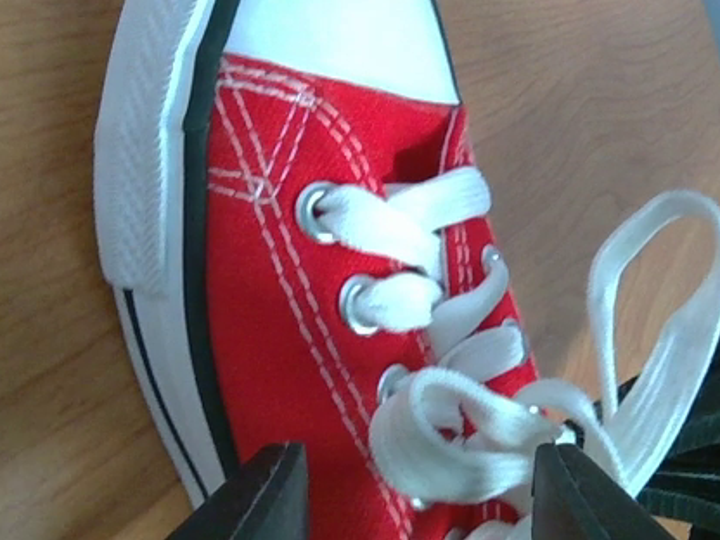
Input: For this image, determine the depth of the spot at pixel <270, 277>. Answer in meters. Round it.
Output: Its depth is about 0.11 m.
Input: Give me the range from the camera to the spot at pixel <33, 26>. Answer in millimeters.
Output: Its depth is about 126 mm.
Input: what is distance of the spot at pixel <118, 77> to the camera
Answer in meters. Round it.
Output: Roughly 0.12 m.
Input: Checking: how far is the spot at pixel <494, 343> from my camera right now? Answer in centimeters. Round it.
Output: It's about 13 cm away.
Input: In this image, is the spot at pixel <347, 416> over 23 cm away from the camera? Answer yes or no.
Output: no
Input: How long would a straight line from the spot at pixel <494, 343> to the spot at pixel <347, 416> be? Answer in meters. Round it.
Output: That's roughly 0.04 m.
